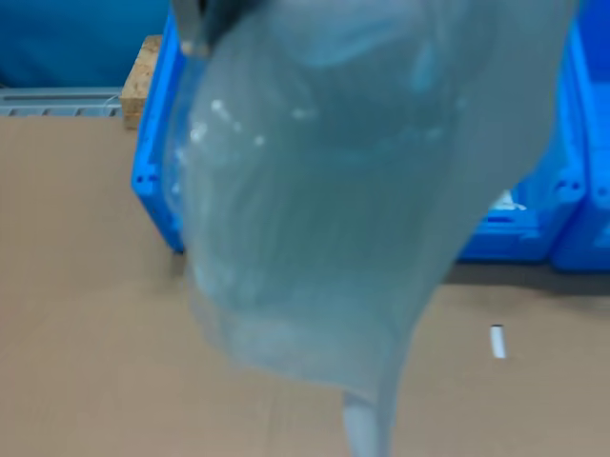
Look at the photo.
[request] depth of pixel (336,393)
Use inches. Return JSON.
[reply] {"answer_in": 16.6}
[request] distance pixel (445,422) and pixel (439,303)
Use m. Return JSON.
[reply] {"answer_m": 0.094}
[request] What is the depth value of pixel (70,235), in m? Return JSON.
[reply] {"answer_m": 0.536}
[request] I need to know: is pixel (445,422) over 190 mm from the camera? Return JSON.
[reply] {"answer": true}
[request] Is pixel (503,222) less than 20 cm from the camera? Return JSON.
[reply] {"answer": false}
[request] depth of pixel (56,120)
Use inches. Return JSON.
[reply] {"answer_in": 25.4}
